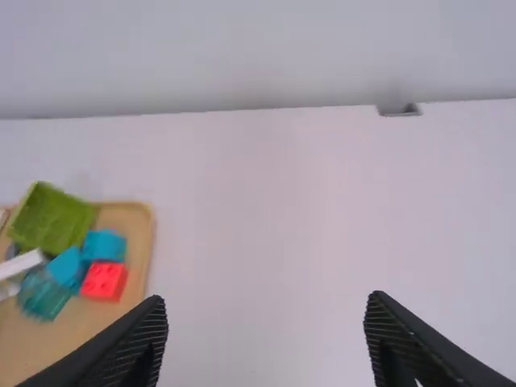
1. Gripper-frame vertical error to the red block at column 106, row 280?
12.8 cm down.
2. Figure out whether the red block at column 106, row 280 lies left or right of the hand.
Left.
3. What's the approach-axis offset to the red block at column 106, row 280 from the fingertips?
15.9 cm.
